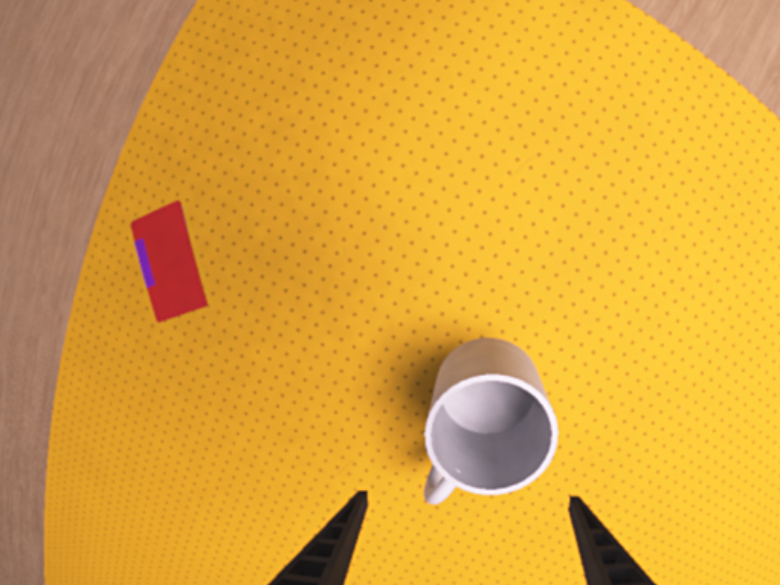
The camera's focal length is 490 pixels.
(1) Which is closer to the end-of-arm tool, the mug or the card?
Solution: mug
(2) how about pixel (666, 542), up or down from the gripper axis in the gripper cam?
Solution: down
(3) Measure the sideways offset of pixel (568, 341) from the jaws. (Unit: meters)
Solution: right by 0.068
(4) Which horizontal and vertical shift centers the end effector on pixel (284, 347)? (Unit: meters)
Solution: left by 0.138, up by 0.004
